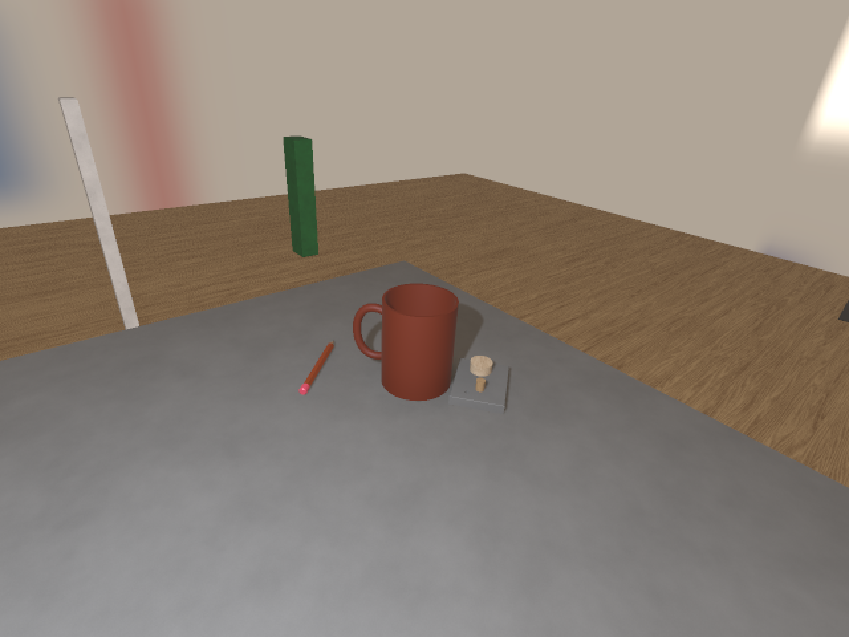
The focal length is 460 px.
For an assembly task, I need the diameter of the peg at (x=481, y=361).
~2.7 cm
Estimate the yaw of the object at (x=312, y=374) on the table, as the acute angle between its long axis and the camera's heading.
~6 degrees
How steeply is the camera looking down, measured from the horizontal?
~28 degrees
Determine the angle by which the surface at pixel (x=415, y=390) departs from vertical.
~0 degrees
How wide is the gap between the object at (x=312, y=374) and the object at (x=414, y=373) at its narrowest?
~5.2 cm
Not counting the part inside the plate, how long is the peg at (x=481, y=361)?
~1.2 cm
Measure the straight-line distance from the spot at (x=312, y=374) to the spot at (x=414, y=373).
~12.6 cm
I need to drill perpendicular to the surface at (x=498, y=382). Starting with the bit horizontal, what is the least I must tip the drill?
~90 degrees
